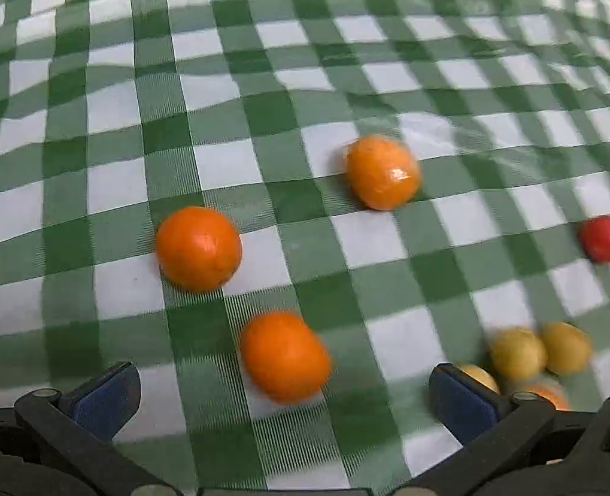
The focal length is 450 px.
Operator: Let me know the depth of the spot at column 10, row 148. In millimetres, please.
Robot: roughly 219 millimetres
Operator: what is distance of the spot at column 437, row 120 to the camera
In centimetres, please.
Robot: roughly 26 centimetres
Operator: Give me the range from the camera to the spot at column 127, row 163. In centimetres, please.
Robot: roughly 22 centimetres
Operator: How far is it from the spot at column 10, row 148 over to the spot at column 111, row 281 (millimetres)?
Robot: roughly 116 millimetres
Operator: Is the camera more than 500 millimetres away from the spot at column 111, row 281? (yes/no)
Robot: no
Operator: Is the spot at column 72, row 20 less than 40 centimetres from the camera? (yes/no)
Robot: yes
